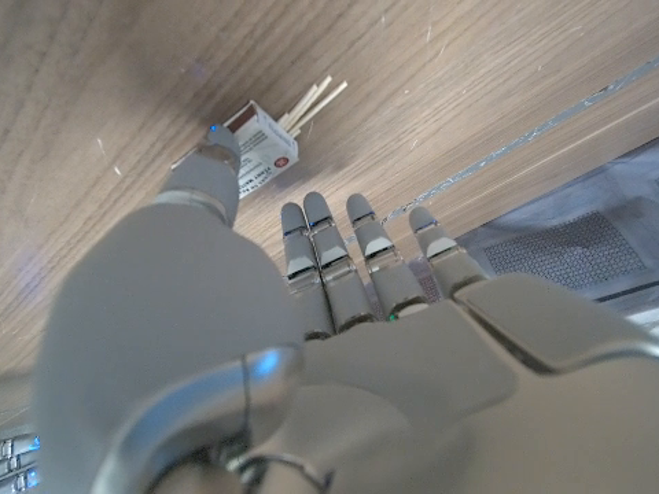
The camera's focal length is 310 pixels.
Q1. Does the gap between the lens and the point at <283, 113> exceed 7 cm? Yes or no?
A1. Yes.

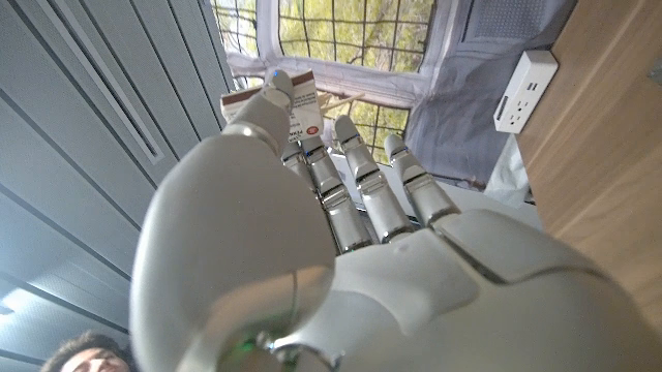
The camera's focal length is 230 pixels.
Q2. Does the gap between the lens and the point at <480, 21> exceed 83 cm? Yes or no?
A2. No.

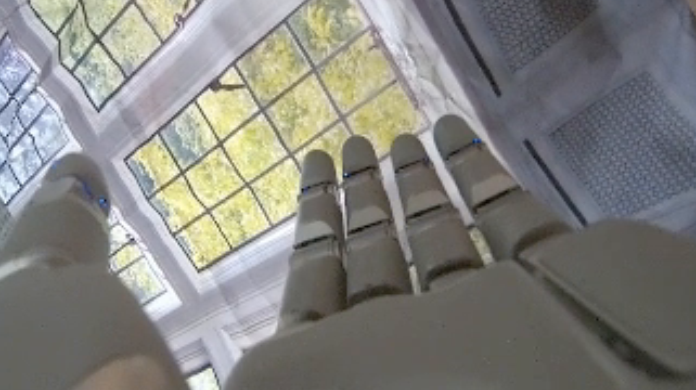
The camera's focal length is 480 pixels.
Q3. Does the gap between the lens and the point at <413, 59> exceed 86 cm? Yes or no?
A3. No.

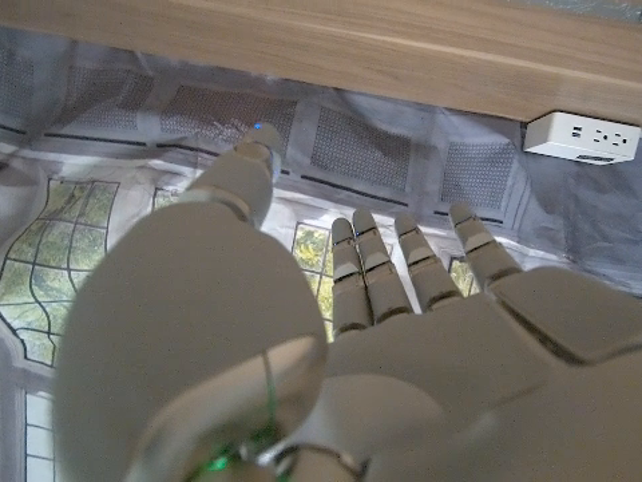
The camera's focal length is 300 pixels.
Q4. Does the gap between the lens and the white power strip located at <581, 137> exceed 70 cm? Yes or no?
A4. No.

